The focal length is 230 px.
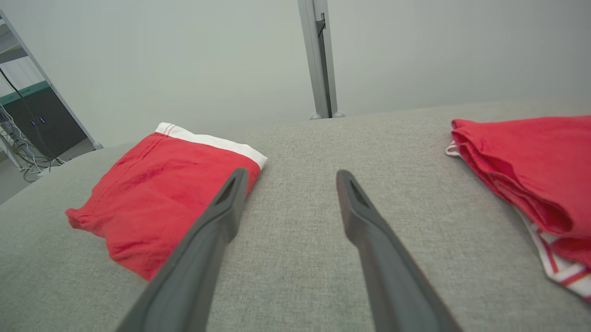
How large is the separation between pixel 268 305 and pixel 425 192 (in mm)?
156

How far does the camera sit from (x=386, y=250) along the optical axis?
6.6 centimetres

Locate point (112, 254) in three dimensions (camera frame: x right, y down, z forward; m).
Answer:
(-0.126, 0.065, 0.153)

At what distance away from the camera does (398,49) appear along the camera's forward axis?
0.545 metres

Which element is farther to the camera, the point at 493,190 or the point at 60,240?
the point at 60,240

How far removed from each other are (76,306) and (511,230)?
344 millimetres

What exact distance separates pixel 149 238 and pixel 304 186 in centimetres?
14.1

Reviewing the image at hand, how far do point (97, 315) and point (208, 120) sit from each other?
2.237 feet

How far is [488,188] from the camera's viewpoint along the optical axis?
0.187 metres

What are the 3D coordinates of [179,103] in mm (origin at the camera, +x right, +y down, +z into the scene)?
(-388, -202, 765)

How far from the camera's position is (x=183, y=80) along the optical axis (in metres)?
0.714

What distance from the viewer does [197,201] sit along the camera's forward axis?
0.633 ft

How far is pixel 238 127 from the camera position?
77.1cm

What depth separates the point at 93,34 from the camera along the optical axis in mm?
682

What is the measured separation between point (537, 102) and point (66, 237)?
642mm

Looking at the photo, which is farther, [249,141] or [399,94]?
[399,94]

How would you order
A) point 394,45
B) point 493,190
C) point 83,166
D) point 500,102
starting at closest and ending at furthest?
point 493,190 < point 500,102 < point 83,166 < point 394,45

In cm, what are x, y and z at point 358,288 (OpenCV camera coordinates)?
(4.2, 8.2, 14.5)

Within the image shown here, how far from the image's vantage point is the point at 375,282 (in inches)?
2.50

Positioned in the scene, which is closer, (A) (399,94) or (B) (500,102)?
(B) (500,102)

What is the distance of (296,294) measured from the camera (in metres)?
0.150

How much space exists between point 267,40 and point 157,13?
0.318 metres

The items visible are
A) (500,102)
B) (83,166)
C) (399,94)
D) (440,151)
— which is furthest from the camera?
(399,94)
